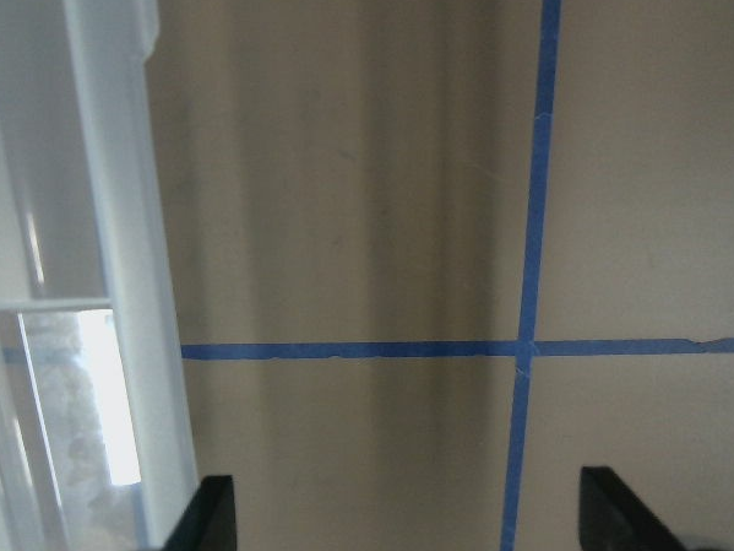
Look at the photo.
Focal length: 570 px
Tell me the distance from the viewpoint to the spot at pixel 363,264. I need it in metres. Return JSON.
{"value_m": 0.329}
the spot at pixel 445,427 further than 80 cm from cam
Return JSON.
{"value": false}
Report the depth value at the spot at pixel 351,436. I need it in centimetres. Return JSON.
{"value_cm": 35.8}
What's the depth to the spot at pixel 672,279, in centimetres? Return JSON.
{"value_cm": 34.4}
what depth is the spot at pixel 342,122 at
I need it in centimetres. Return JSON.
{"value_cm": 30.8}
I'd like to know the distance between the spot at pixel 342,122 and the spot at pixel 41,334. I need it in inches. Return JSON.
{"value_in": 8.3}
